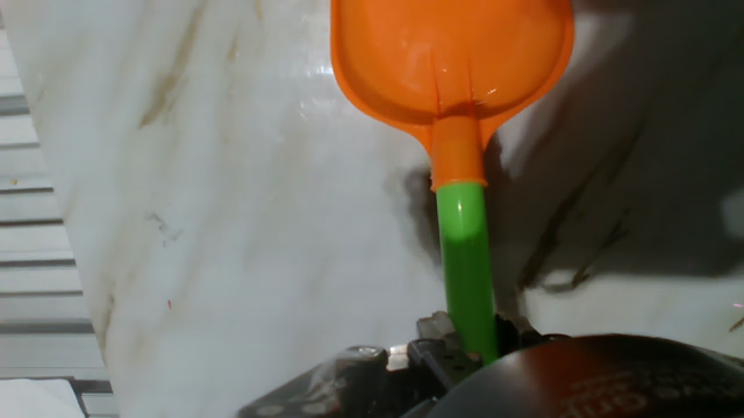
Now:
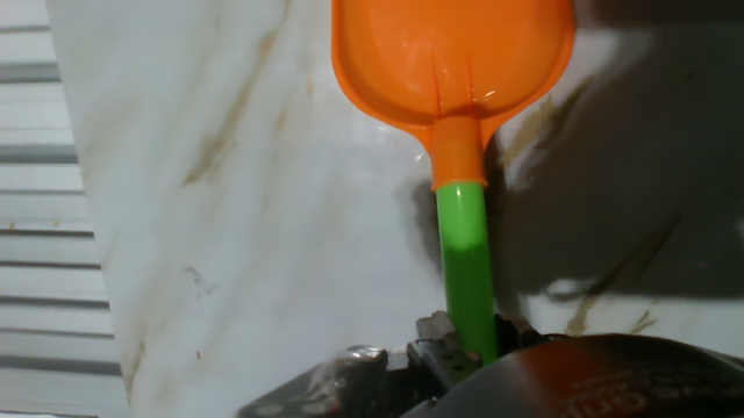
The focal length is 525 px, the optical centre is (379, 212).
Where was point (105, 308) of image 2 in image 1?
[71, 264]
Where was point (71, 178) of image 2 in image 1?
[24, 130]
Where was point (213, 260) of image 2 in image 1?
[176, 205]
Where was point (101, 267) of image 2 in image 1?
[63, 221]
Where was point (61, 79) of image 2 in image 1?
[5, 26]
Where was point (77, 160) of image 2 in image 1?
[28, 111]
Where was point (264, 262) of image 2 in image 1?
[228, 203]
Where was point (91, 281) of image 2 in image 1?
[54, 238]
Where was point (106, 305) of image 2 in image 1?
[72, 262]
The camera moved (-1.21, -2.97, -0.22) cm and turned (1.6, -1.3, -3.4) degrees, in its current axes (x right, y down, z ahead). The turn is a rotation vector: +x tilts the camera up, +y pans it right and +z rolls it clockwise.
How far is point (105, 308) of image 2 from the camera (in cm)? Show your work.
In image 1: (71, 264)
Lens distortion: small
Corrected for the turn = (71, 264) rotated by (-1.6, 1.3, 3.4) degrees = (83, 260)
Shift in y = 260 - 308 = -48 px
Pixels from centre = 260 - 212 = 48 px
Depth = (focal length × move down - pixels from centre × move ahead) / shift = (525 × (-2.97) - 48 × (-0.22)) / (-48) = (-1559.25 - (-10.56)) / (-48) = -1548.69 / (-48) = 32.3 cm
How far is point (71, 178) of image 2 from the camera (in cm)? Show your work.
In image 1: (24, 130)
Lens distortion: small
Corrected for the turn = (24, 130) rotated by (-1.6, 1.3, 3.4) degrees = (48, 126)
Shift in y = 126 - 178 = -52 px
Pixels from centre = 126 - 212 = -86 px
Depth = (focal length × move down - pixels from centre × move ahead) / shift = (525 × (-2.97) - (-86) × (-0.22)) / (-52) = (-1559.25 - 18.92) / (-52) = -1578.17 / (-52) = 30.3 cm
